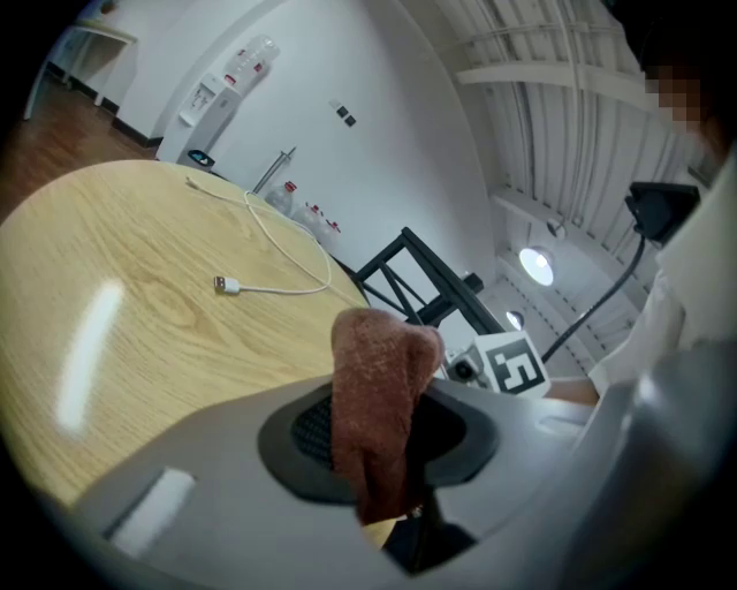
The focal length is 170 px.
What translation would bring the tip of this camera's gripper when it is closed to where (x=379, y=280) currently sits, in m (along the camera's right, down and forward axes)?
(0.123, -0.106, 2.080)

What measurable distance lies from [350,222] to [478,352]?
179.1cm

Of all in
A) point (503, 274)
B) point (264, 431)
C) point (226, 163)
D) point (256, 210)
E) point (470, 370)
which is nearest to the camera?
point (264, 431)

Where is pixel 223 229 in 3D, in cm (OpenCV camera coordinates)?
(-20.1, -7.6, 19.4)

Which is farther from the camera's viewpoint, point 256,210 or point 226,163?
point 226,163

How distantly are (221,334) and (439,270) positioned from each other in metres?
0.664

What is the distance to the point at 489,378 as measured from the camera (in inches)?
5.21

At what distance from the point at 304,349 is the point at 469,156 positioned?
2374 mm

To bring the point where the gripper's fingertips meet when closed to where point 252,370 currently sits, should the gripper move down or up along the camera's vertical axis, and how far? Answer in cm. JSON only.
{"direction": "down", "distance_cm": 2.2}

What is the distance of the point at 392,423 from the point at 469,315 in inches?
22.81

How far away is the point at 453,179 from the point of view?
67.07 inches

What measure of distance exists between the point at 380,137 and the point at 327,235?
3.510 ft

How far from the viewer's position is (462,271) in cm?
284.8

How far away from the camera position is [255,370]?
128mm

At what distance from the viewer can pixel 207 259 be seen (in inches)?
5.86

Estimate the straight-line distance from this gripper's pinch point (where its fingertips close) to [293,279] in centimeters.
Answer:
20.9

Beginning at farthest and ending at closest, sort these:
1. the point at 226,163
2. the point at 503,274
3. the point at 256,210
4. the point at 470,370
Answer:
the point at 503,274, the point at 226,163, the point at 256,210, the point at 470,370

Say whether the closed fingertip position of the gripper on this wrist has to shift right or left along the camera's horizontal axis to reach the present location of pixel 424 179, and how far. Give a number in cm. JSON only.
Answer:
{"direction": "right", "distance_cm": 58.1}

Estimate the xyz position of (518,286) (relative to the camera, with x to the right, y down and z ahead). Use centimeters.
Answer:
(307.2, 3.6, 292.2)

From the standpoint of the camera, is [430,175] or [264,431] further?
[430,175]

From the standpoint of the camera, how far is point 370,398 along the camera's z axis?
0.212 ft

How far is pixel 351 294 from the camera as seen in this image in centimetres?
41.5

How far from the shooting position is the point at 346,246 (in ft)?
6.303

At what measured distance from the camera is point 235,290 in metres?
0.156

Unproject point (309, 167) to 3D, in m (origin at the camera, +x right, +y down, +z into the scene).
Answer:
(-0.523, -1.023, 1.306)

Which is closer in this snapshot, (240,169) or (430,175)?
(240,169)

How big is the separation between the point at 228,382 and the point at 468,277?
1.538 meters
